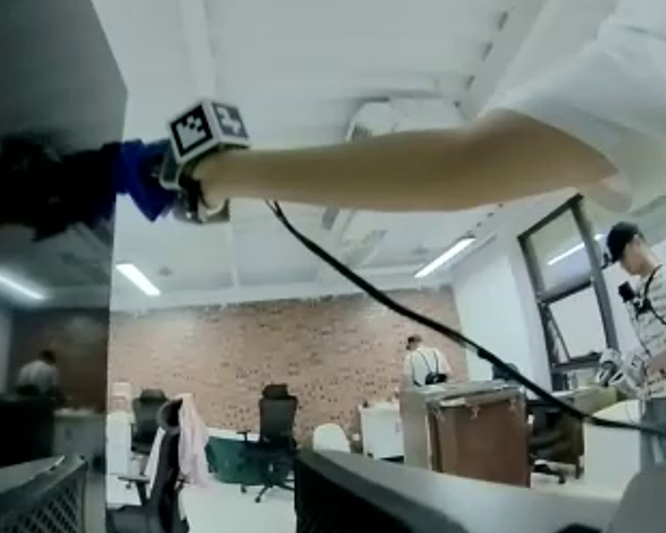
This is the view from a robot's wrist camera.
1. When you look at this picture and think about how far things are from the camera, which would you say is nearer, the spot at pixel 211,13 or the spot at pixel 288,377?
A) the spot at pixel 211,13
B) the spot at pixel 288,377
A
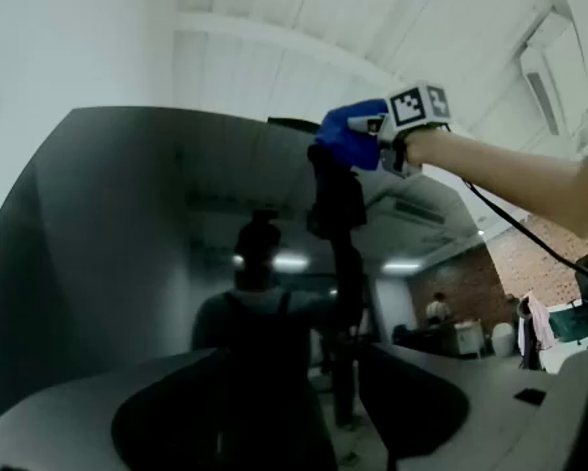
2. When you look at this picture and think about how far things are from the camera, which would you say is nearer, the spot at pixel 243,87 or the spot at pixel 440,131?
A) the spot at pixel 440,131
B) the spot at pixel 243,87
A
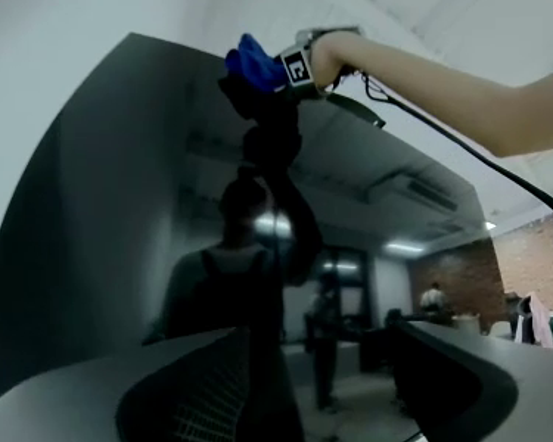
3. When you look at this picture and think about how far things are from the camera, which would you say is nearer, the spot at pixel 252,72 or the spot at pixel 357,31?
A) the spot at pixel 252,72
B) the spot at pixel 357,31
B
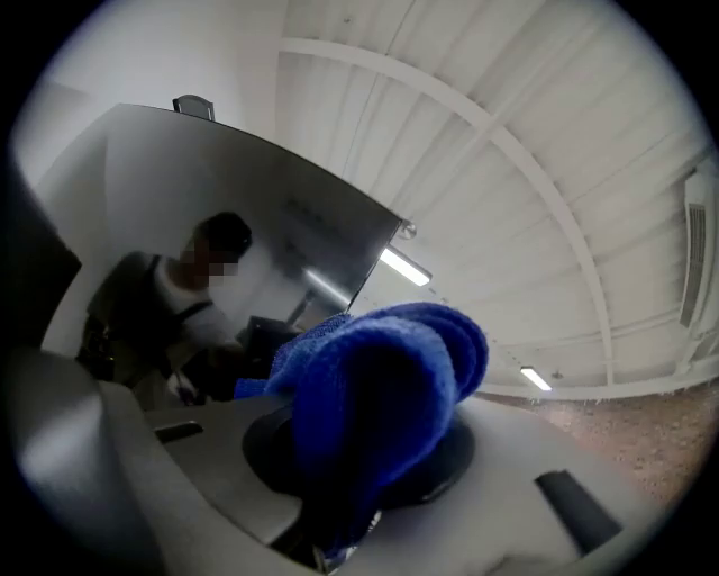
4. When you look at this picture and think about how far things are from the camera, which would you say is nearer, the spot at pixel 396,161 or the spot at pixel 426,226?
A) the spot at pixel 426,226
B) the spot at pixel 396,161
B
